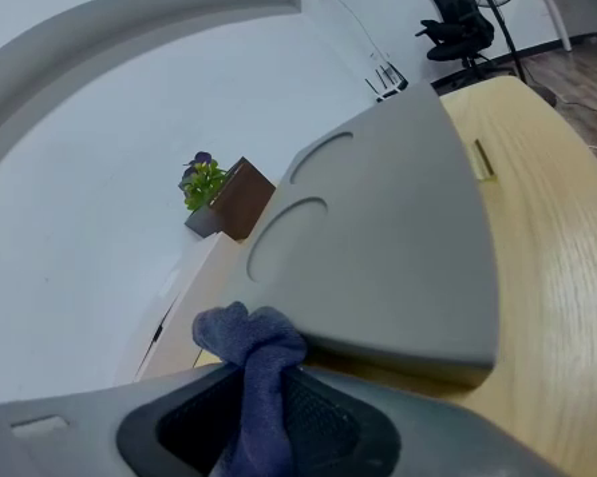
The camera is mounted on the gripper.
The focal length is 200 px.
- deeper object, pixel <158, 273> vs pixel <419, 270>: pixel <158, 273>
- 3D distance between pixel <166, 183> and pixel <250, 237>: 15.3 inches
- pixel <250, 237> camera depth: 7.9 inches
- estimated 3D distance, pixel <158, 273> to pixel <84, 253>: 6.8 inches
